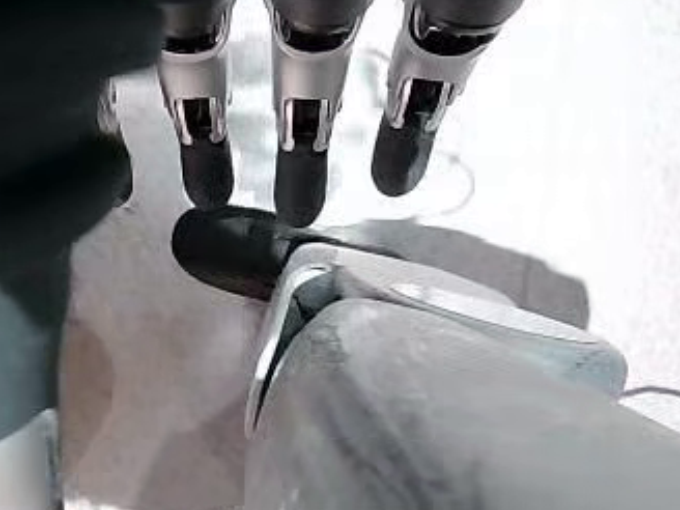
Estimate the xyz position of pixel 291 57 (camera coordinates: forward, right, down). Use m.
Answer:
(0.160, -0.012, -0.044)

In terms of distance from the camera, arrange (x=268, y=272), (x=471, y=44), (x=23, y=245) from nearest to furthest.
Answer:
(x=23, y=245) < (x=471, y=44) < (x=268, y=272)

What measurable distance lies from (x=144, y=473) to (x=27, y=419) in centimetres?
51.2

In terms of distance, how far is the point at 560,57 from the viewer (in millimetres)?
594

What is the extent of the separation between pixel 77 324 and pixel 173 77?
0.439m

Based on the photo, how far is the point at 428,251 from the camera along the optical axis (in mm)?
587

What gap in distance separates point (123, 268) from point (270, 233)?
131 millimetres

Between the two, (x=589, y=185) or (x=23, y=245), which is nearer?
(x=23, y=245)

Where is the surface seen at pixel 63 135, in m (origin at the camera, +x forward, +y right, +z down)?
(0.062, -0.026, -0.012)

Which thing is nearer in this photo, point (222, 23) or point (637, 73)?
point (222, 23)

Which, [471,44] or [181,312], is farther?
[181,312]

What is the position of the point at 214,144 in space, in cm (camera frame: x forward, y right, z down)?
(18.5, -3.5, -3.0)

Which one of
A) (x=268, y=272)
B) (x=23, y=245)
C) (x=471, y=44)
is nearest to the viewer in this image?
(x=23, y=245)

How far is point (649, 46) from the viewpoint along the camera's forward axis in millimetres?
599

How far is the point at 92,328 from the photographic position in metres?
0.544

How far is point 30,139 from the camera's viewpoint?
0.191 feet

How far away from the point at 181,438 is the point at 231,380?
7.0 centimetres

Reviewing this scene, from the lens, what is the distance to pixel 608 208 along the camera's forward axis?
1.965 feet

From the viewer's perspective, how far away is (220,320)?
55.5 centimetres

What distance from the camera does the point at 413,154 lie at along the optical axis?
0.195m

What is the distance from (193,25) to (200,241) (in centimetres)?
39.5

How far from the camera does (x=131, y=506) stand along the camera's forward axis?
0.546m
